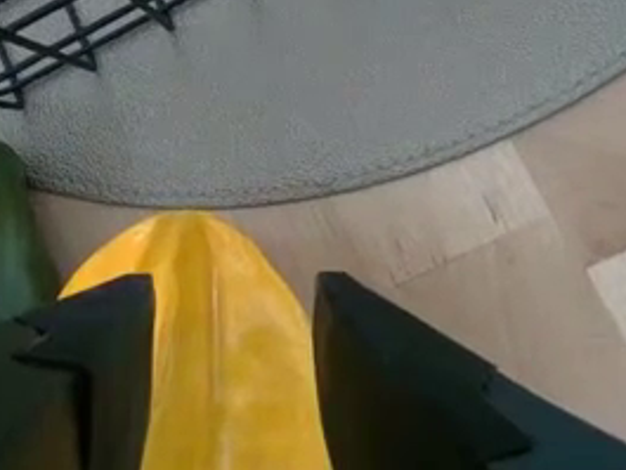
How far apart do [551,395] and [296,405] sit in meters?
0.074

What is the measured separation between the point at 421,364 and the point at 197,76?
0.158 metres

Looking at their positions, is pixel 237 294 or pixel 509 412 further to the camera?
pixel 237 294

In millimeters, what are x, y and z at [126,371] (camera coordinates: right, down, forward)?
(-20, 15, 83)

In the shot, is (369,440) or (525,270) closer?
(369,440)

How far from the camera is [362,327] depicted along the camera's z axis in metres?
0.090

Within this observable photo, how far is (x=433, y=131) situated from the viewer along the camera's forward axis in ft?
0.702

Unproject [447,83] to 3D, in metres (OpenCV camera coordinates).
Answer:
(0.035, -0.041, 0.215)

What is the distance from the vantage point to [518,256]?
0.211m

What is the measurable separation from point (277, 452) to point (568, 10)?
0.136 m

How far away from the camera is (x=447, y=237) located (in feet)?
0.698

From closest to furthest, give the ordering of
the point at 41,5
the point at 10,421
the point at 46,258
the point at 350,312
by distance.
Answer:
the point at 10,421 → the point at 350,312 → the point at 46,258 → the point at 41,5

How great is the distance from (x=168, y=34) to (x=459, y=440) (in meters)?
0.181

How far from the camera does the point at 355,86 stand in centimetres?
21.7

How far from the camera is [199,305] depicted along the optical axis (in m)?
0.170

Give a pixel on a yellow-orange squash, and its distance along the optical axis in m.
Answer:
(201,379), 0.165 m

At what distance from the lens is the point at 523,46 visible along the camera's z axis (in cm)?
21.4

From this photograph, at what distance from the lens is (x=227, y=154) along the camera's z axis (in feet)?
0.718
